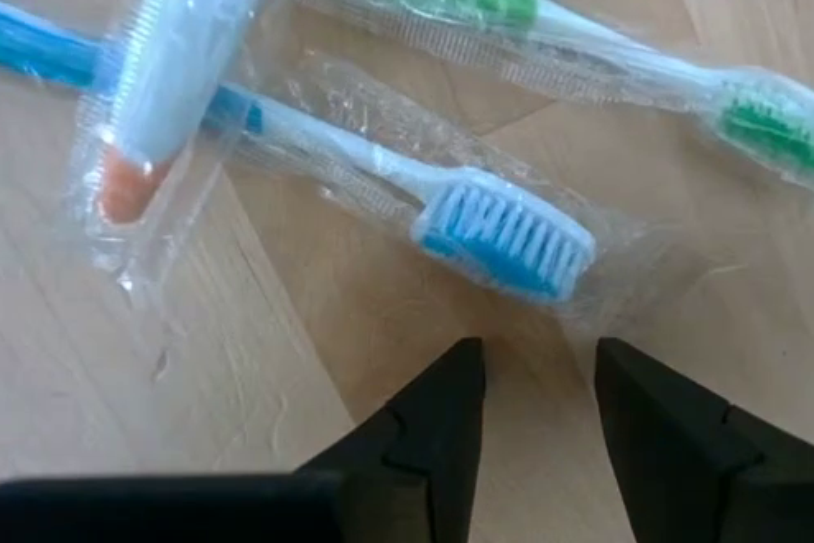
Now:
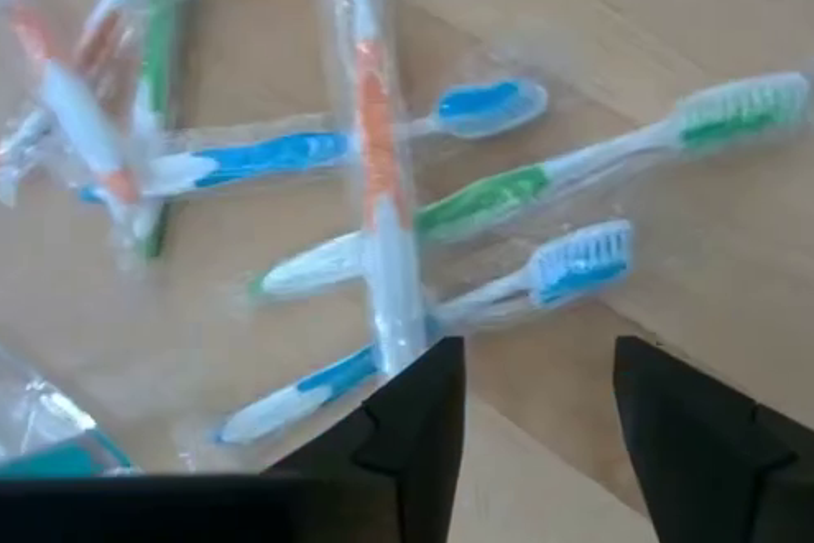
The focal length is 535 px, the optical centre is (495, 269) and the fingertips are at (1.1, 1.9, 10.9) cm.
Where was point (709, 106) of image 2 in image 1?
[788, 96]
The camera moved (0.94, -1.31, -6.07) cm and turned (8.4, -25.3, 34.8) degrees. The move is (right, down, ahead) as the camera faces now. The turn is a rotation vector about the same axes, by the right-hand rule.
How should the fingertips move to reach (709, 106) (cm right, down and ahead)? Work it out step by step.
In image 1: (788, 96)
Lens distortion: small
Without the rotation = (788, 96) rotated by (-8.4, 25.3, -34.8) degrees = (955, -123)
Shift in x = 955 - 709 = 246 px
Pixels from centre = 955 - 495 = 460 px
Depth = (focal length · move right - pixels from centre · move ahead) / shift = (535 · 0.94 - 460 · (-6.07)) / 246 = (502.9 - (-2792.2)) / 246 = 3295.1 / 246 = 13.4 cm
Right of the camera = (x - centre x) · depth / focal length = (709 - 495) · 13.4 / 535 = 5.4 cm
Down from the camera = (y - centre y) · depth / focal length = (106 - 269) · 13.4 / 535 = -4.1 cm
Offset = (right, down, depth) - fingertips = (5.4, -4.1, 13.4) - (1.1, 1.9, 10.9) = (4.3, -6.0, 2.5) cm
Between the fingers? no
